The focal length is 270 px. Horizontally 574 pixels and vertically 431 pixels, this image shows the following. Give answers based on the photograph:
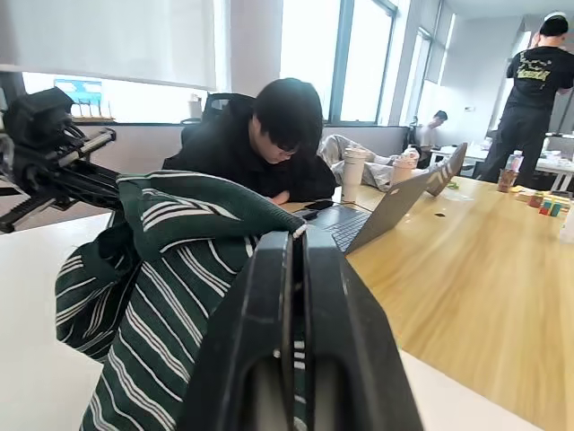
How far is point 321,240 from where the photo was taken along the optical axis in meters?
0.084

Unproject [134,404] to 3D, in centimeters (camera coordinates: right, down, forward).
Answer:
(-7.3, 8.3, 12.6)

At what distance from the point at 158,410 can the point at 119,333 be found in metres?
0.044

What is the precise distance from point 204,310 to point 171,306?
0.066 feet

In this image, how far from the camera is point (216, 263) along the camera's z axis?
122 mm

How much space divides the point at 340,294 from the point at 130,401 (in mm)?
126

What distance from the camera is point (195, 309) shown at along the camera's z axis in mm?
122

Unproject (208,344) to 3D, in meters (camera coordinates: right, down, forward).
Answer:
(-0.019, 0.027, 0.062)

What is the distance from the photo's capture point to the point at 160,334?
0.421 feet

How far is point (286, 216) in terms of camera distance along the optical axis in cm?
11.4

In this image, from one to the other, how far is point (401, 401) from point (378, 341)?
1.2 centimetres

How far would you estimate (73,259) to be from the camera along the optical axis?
0.172 metres

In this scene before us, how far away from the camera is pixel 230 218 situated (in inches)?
4.84

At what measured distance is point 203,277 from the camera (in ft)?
0.403

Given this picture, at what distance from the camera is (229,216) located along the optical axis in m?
0.123

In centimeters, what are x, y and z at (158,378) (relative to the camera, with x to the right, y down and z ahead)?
(-6.1, 7.0, 12.6)
